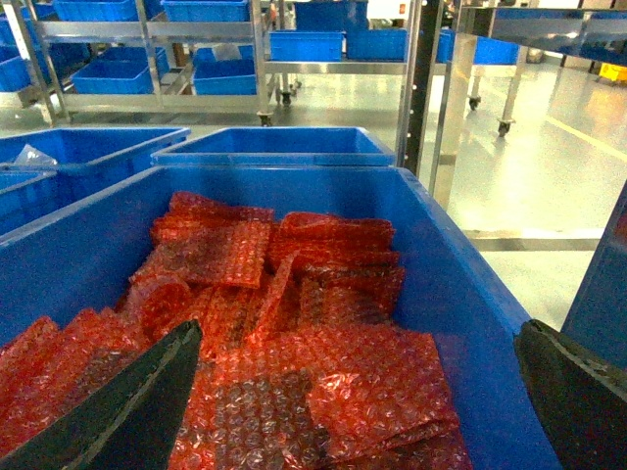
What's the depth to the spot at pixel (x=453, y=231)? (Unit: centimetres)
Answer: 31.4 cm
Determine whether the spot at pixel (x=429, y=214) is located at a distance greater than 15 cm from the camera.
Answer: yes
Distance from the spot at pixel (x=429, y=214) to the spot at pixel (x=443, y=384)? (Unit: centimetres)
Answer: 15.3 cm
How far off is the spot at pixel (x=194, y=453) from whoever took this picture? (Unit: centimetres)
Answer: 21.5 cm
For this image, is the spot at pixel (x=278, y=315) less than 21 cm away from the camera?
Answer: no
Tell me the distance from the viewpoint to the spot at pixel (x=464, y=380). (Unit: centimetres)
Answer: 23.5 cm
